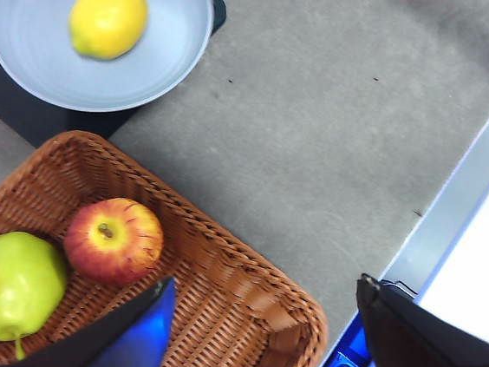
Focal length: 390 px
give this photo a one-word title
fruit

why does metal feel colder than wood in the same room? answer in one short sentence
metal conducts heat away from your hand faster than wood does.

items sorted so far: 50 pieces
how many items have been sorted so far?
50 pieces

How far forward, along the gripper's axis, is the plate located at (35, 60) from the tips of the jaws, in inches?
13.9 inches

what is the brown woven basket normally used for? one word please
storage

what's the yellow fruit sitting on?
a light grey-blue plate

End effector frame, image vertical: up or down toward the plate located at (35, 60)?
up

